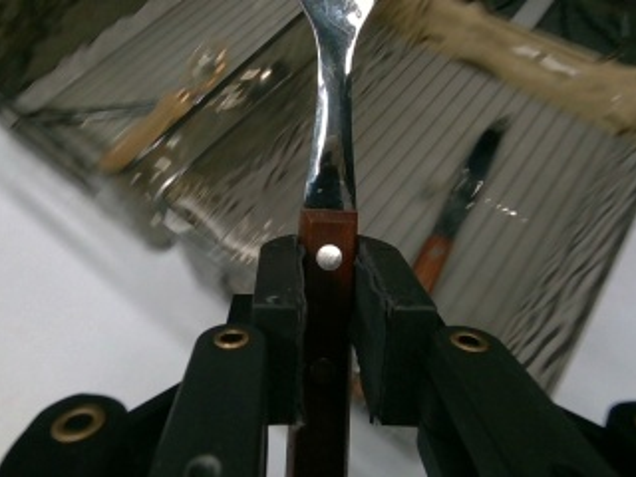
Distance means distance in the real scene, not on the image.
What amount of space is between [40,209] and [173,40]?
16.1 cm

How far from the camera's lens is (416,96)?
0.302 metres

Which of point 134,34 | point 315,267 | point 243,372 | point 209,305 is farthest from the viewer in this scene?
point 134,34

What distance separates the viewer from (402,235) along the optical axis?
25.0 centimetres

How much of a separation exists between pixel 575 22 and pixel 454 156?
107 mm

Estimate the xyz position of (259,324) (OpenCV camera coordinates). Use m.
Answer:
(-0.010, 0.014, 0.070)

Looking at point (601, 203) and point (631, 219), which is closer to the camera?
point (631, 219)

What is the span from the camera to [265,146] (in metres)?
0.223

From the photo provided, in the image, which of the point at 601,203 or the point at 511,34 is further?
the point at 511,34

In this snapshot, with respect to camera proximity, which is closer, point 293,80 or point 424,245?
point 293,80

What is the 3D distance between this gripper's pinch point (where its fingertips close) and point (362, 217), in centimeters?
14.4

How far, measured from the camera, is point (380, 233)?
25.0cm

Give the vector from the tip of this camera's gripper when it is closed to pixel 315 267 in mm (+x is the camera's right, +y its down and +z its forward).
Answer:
(0, -1, -26)

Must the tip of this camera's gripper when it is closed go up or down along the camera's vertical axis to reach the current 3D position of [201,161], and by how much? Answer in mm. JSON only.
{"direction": "up", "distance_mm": 40}

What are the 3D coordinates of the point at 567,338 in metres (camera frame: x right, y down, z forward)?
(0.086, 0.035, 0.156)

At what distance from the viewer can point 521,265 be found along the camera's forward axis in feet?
0.811

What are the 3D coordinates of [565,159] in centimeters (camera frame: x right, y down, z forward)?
(15.4, -4.9, 28.4)

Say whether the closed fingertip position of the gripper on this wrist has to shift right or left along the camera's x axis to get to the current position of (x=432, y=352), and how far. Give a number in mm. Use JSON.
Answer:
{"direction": "right", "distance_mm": 18}

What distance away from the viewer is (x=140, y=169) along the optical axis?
0.179 meters

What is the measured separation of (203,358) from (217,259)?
0.106 metres

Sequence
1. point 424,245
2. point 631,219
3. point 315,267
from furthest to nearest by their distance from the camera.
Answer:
point 424,245, point 631,219, point 315,267

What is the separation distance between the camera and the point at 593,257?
0.186 meters

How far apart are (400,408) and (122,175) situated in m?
0.150

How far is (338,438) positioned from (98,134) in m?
0.263

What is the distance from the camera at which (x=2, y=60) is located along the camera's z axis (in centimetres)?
26.6

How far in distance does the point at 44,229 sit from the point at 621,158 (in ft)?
1.078

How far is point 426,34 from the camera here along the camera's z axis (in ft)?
1.067
